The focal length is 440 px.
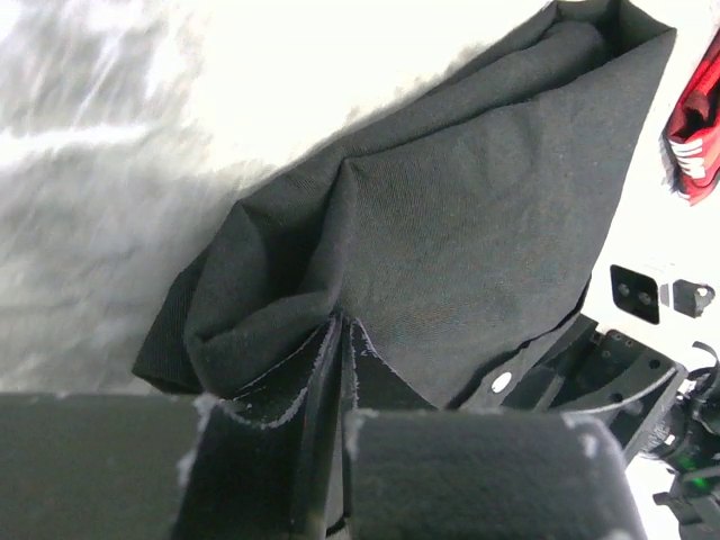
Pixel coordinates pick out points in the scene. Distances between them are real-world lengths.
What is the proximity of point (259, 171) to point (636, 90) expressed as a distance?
0.174 metres

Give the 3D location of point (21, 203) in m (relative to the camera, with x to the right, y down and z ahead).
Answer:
(-0.060, -0.013, 0.078)

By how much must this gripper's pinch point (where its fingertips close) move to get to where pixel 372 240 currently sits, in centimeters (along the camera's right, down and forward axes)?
(1.1, -2.8, -0.9)

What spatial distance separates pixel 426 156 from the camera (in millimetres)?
141

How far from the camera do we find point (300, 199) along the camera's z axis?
0.120 metres

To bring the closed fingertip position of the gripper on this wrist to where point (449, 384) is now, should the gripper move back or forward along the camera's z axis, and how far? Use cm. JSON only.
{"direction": "forward", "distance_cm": 5.7}

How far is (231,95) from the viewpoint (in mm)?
96

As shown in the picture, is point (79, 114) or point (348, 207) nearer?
point (79, 114)

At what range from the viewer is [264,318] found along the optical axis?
0.385ft

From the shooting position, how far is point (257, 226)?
11.5 centimetres

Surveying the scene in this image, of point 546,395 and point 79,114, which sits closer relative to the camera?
point 79,114

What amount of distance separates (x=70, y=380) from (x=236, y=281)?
0.143ft

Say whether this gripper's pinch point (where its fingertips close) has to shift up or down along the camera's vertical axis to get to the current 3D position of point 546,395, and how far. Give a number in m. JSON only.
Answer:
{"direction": "down", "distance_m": 0.074}

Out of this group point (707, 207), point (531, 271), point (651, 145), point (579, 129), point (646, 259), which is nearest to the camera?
point (579, 129)

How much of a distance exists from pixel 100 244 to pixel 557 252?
0.627 feet

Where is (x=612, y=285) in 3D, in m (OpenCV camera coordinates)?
(0.196, 0.009, 0.337)

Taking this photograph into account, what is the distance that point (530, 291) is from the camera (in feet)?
0.689

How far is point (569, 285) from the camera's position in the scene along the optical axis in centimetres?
23.1

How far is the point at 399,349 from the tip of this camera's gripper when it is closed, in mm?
31

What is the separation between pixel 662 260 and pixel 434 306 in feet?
0.776

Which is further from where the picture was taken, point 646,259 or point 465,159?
point 646,259

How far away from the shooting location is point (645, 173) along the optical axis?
398mm

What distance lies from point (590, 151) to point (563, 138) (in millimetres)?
24

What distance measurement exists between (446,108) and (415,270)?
0.055 metres

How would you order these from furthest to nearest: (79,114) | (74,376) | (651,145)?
(651,145)
(74,376)
(79,114)

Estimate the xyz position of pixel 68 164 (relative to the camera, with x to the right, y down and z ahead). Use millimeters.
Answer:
(-54, -20, 81)

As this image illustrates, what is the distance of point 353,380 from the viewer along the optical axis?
90 millimetres
